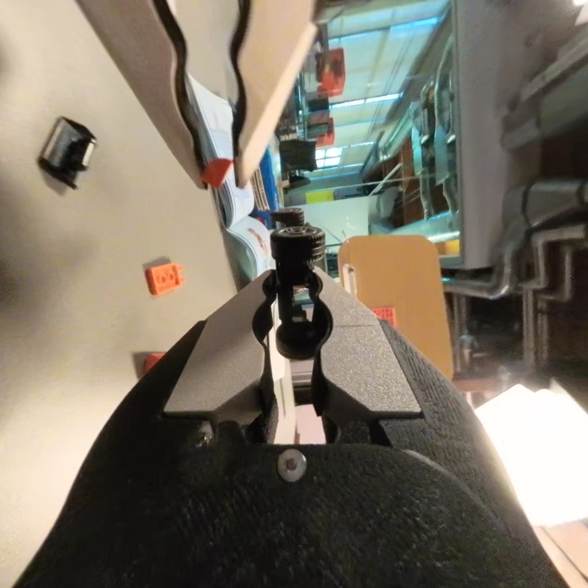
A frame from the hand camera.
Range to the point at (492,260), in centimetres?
264.0 centimetres
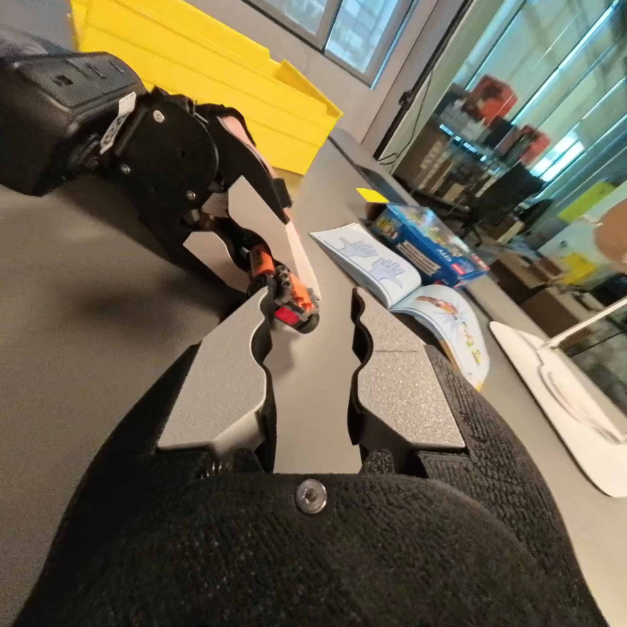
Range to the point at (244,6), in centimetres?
206.0 centimetres
